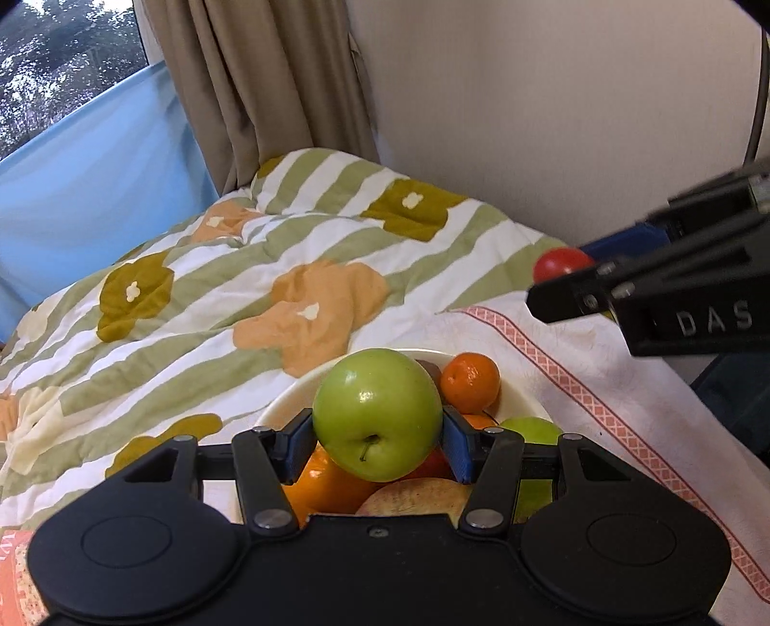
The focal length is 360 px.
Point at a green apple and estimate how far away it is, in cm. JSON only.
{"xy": [375, 405], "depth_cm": 12.1}
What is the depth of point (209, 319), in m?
0.631
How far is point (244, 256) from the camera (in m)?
0.690
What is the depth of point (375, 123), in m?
1.193
